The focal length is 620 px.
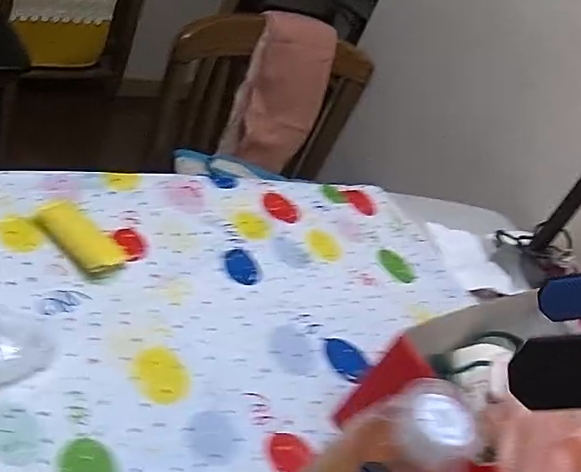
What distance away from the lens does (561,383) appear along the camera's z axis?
180 mm

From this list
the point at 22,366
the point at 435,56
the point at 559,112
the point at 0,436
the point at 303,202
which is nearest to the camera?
the point at 0,436

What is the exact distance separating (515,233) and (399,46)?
482 mm

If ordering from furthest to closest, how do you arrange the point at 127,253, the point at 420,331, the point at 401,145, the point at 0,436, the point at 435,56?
the point at 401,145, the point at 435,56, the point at 127,253, the point at 420,331, the point at 0,436

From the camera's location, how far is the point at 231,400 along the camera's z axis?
17.80 inches

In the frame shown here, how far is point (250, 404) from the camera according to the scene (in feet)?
1.496

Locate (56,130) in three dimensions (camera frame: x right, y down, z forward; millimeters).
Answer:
(-713, -341, 1823)

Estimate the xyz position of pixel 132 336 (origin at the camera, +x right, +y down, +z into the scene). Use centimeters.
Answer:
(-11.9, 7.5, 45.6)

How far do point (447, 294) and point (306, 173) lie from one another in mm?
682

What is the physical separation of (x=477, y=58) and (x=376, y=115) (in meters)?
0.262

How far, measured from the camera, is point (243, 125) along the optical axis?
3.791 feet

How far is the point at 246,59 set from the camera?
112.6cm

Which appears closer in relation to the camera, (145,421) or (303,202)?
(145,421)

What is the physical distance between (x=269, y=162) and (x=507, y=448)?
2.897ft

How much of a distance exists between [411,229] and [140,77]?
1654 millimetres

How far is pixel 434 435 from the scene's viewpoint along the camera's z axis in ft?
0.848

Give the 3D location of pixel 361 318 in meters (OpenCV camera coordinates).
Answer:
(0.068, 0.077, 0.591)

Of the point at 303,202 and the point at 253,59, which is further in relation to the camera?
the point at 253,59

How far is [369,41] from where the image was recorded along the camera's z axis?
121.8 centimetres

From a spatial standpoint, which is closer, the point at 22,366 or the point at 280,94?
the point at 22,366

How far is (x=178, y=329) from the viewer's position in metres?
0.482

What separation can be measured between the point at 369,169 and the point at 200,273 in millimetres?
766

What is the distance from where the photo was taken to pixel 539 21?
91.7cm
